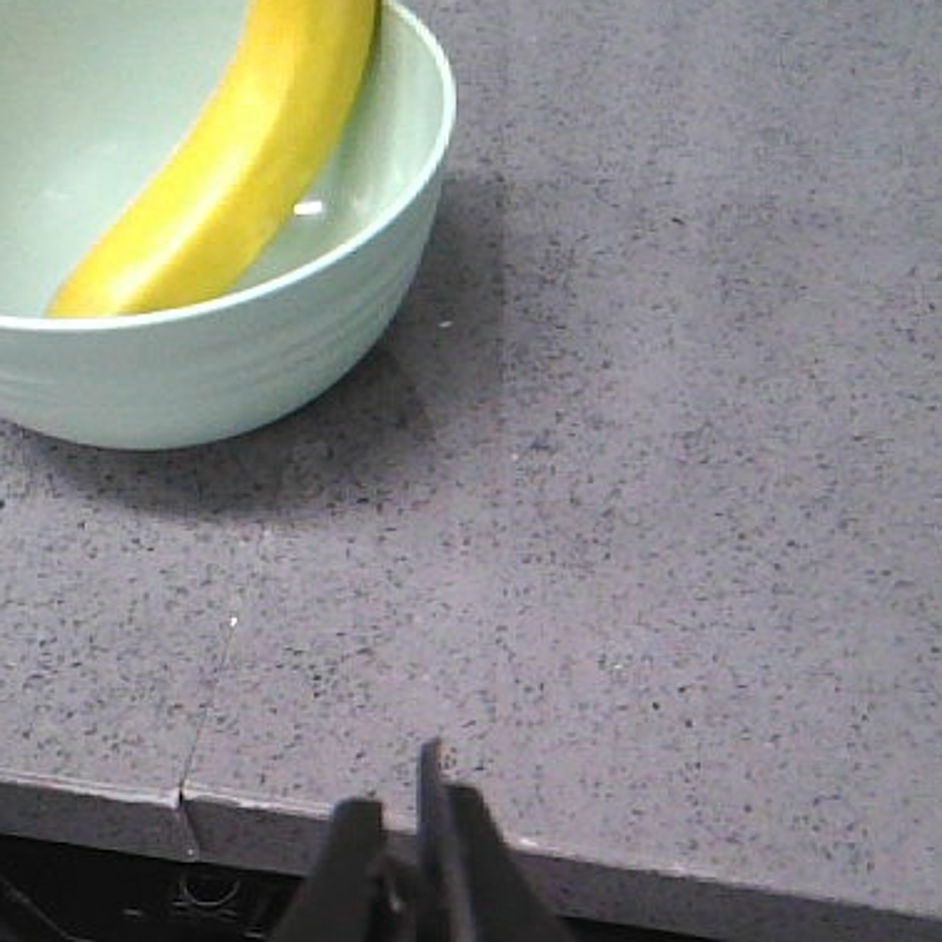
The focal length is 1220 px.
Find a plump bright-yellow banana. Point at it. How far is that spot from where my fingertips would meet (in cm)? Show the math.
Where the fingertips would meet: pixel (419, 890), depth ≈ 11.7 cm
Plump bright-yellow banana: pixel (260, 140), depth ≈ 40.0 cm
Ahead = object depth - fingertip depth = 40.0 - 11.7 = 28.3 cm
Right of the fingertips ≈ -4.5 cm
Down from the fingertips ≈ -16.6 cm
Total distance = sqrt(ahead^2 + right^2 + down^2) = sqrt(28.3^2 + (-4.5)^2 + (-16.6)^2) = 33.1 cm
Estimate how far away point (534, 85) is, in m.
0.546
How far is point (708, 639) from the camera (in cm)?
36.1
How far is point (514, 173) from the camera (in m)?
0.507
